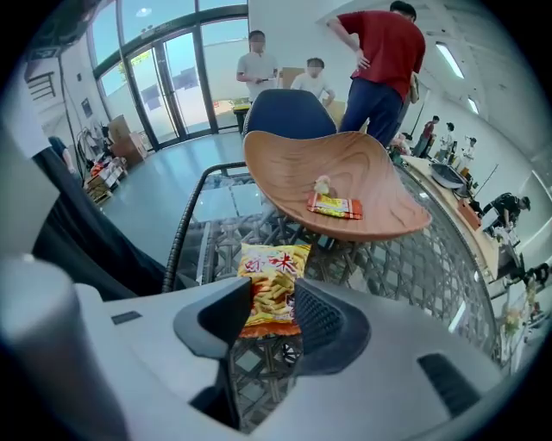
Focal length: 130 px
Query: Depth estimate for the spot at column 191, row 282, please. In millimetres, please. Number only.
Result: 142
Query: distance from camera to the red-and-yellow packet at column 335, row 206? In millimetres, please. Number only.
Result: 192
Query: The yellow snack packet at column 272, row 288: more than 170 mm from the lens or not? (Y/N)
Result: N.
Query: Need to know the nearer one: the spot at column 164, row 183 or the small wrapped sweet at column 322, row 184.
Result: small wrapped sweet at column 322, row 184
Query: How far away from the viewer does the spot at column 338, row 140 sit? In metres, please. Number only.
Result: 0.227
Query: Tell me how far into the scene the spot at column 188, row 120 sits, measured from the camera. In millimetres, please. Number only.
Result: 2269
